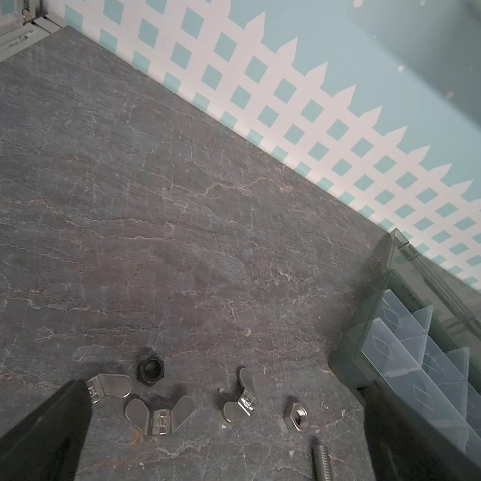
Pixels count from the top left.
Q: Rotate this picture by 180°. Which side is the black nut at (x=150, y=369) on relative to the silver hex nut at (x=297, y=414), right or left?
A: right
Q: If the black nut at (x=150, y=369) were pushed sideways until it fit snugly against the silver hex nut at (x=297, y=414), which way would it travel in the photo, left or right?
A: right
